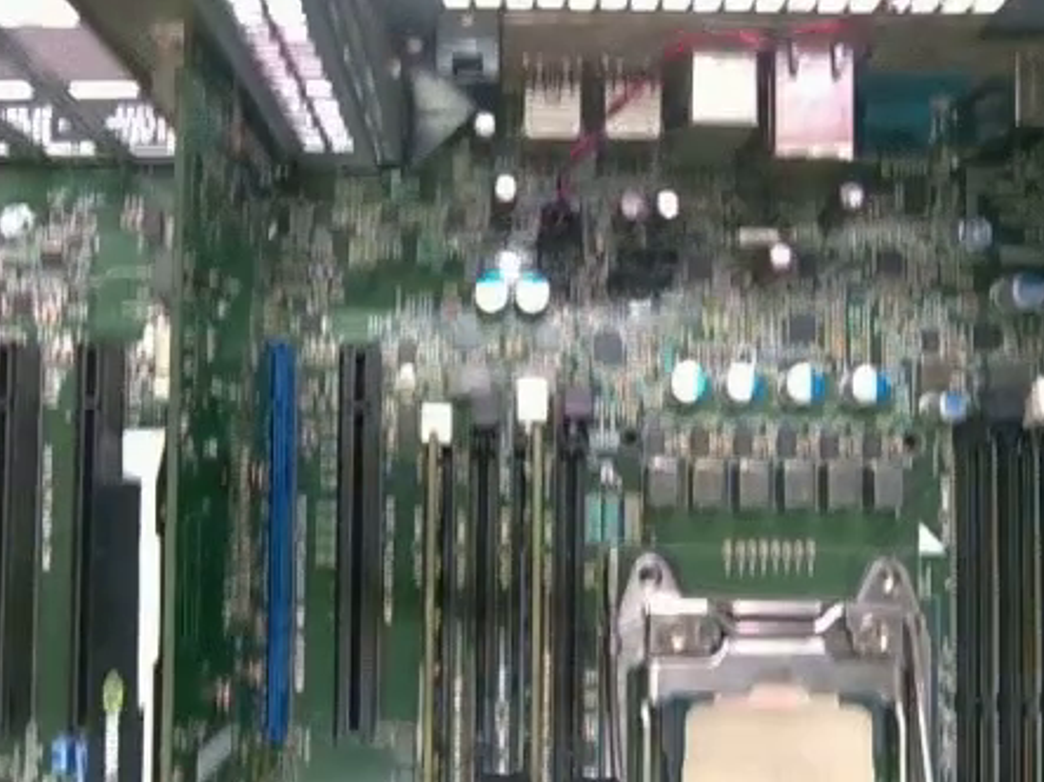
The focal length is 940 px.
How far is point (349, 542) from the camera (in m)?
0.216
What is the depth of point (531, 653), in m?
0.216
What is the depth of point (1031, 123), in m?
0.198
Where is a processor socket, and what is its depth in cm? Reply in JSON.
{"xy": [771, 766], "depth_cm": 20.9}
